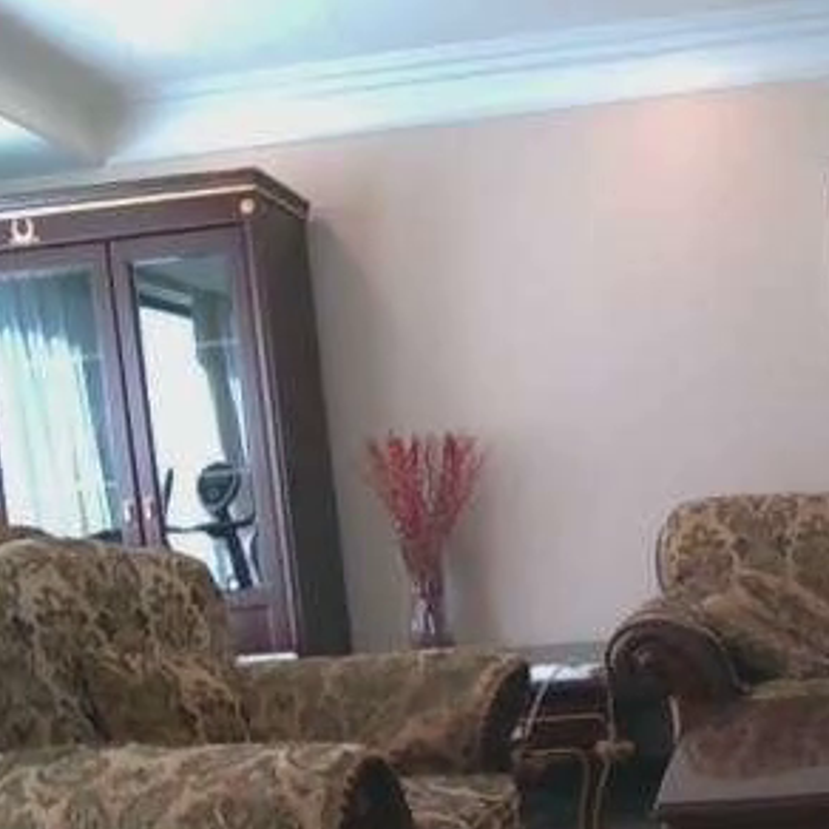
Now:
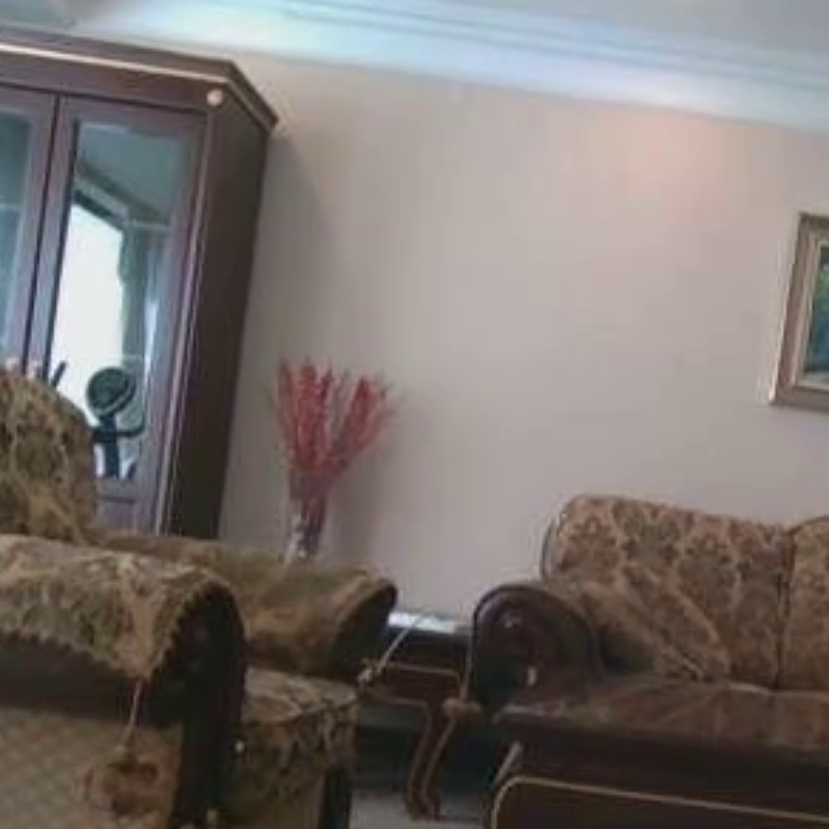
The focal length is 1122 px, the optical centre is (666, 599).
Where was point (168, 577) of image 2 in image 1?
[323, 769]
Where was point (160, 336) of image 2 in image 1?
[252, 447]
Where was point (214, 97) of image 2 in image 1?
[246, 206]
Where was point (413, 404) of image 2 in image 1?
[501, 449]
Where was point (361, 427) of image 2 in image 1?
[457, 483]
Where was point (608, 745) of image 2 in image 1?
[766, 815]
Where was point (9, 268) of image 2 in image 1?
[104, 413]
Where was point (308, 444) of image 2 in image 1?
[411, 512]
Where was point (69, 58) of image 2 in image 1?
[108, 204]
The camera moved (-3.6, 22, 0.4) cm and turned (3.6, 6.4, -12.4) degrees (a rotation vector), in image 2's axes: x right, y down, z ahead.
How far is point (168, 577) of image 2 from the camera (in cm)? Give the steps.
Match in image 1: (323, 769)
Lens distortion: small
With the camera's turn undone = (323, 769) rotated by (-3.6, -6.4, 12.4) degrees = (139, 754)
Shift in y = 754 − 577 = 177 px
Pixels from centre = 754 − 599 = 155 px
Depth = (focal length × move down − pixels from centre × move ahead) / shift = (1122 × 22 − 155 × 0.4) / 177 = (24684 − 62) / 177 = 24622 / 177 = 139.1 cm
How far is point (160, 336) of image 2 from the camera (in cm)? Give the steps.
Match in image 1: (252, 447)
Lens distortion: small
With the camera's turn undone = (252, 447) rotated by (-3.6, -6.4, 12.4) degrees = (146, 410)
Shift in y = 410 − 336 = 74 px
Pixels from centre = 410 − 599 = -189 px
Depth = (focal length × move down − pixels from centre × move ahead) / shift = (1122 × 22 − (-189) × 0.4) / 74 = (24684 − (-75.6)) / 74 = 24759.6 / 74 = 334.6 cm
